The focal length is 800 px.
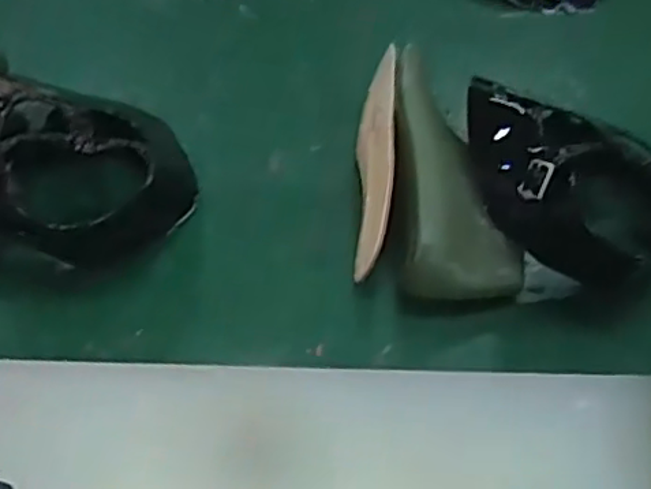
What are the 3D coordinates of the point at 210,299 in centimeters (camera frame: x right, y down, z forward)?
(-7.3, 3.5, 50.8)

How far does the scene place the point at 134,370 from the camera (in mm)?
409

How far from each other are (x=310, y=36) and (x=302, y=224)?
0.757 feet

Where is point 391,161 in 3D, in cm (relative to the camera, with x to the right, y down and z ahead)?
(4.3, -5.4, 52.1)

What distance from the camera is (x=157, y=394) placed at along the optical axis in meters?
0.402

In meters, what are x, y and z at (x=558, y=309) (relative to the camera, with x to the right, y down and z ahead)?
(0.148, 0.041, 0.506)

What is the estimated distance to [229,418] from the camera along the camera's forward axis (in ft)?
1.286

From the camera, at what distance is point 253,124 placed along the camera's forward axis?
2.032ft

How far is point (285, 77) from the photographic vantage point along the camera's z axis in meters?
0.666

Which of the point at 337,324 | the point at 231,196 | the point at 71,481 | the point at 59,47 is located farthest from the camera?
the point at 59,47

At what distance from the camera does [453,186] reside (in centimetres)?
51.1

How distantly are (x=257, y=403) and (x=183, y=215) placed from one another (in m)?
0.196

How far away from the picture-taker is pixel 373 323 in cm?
50.1

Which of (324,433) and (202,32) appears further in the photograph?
(202,32)

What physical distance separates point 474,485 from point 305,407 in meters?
0.088

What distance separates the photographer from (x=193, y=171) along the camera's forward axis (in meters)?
0.577

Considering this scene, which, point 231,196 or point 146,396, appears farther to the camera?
point 231,196

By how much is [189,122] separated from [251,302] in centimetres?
18.2

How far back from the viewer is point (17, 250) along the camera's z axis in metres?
0.529

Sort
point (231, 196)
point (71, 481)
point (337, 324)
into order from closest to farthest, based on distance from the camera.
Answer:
point (71, 481), point (337, 324), point (231, 196)

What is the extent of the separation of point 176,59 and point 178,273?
0.792ft

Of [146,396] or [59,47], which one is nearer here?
[146,396]

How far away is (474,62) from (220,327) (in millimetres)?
329
